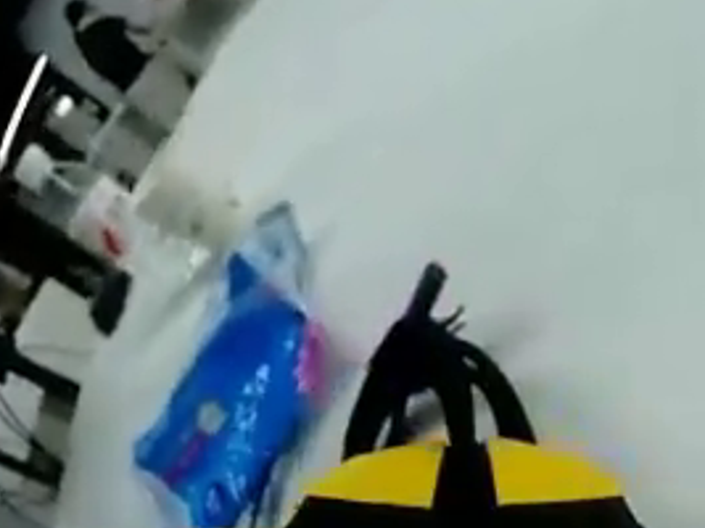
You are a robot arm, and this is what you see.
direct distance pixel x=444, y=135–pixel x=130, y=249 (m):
0.29
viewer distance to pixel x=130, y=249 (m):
0.44
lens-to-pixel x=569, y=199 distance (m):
0.19
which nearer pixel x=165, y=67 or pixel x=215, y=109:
pixel x=215, y=109
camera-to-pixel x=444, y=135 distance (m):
0.27
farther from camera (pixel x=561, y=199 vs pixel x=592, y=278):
pixel x=561, y=199
